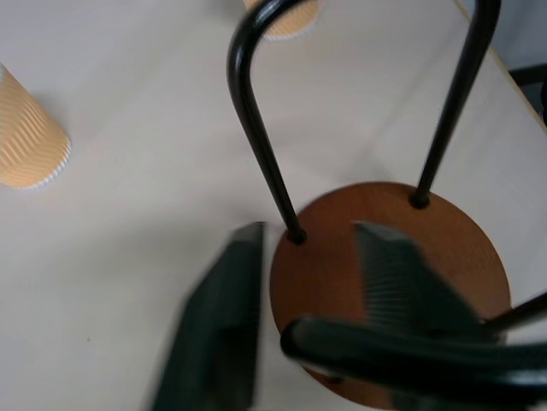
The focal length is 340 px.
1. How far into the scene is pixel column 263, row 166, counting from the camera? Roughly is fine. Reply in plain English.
Its depth is about 107 millimetres.
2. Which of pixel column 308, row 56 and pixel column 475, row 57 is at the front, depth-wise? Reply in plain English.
The nearer one is pixel column 475, row 57.
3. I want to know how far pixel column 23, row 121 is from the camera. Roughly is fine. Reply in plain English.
That's 214 millimetres.
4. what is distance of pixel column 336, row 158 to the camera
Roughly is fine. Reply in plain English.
Roughly 204 millimetres from the viewpoint.
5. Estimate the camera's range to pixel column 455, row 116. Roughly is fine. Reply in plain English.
Somewhere near 114 millimetres.
